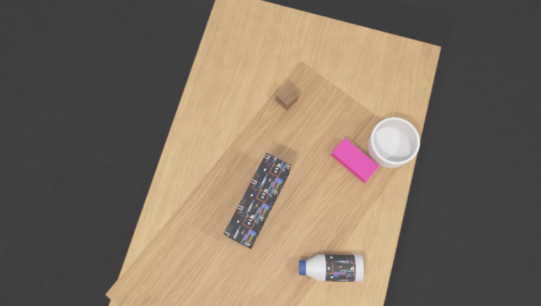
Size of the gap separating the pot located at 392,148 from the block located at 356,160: 7 millimeters
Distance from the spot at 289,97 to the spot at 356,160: 198 millimeters
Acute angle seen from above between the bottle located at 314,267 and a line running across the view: 1 degree
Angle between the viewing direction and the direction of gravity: 14 degrees
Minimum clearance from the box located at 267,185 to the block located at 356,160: 100 millimeters
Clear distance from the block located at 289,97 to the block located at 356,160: 136 millimeters
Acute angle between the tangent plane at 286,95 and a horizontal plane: 0 degrees
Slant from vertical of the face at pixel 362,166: 90 degrees
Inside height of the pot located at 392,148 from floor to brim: 49 millimeters
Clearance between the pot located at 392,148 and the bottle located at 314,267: 195 millimeters
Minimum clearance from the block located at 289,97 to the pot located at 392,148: 176 millimeters
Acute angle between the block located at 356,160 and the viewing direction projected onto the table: 48 degrees
